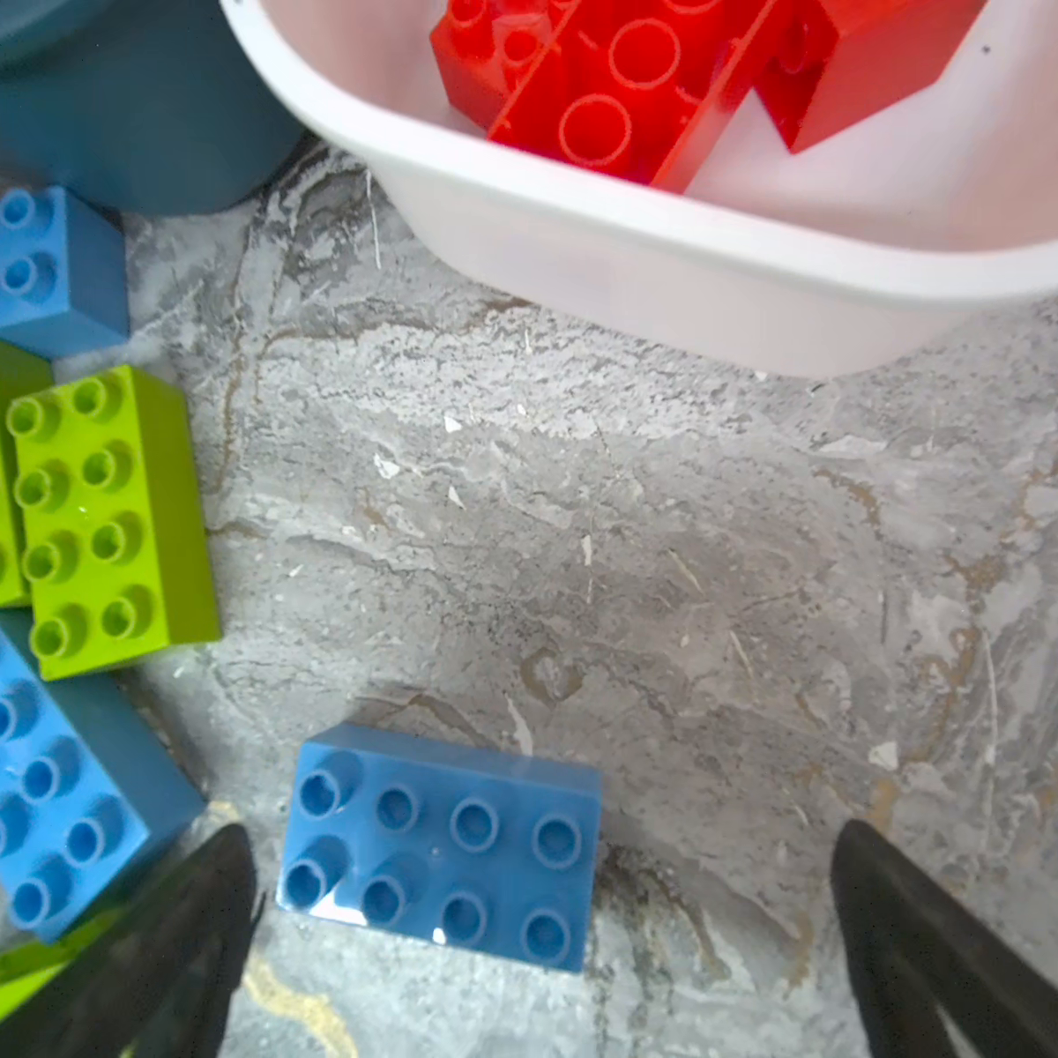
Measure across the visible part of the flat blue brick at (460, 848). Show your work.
Actual span ≈ 6.2 cm
Edges: (289, 818), (595, 872)
Apparent span = √((595 − 289)² + (872 − 818)²) = 311 px
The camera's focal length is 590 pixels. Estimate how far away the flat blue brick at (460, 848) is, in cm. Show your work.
Depth = focal length × actual span / apparent span = 590 × 6.2 / 311 = 11.8 cm
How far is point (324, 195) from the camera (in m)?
0.16
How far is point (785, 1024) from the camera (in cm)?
12.5
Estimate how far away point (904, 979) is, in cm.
8.0
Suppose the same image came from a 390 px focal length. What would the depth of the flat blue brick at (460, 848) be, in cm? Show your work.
Depth = focal length × actual span / apparent span = 390 × 6.2 / 311 = 7.8 cm
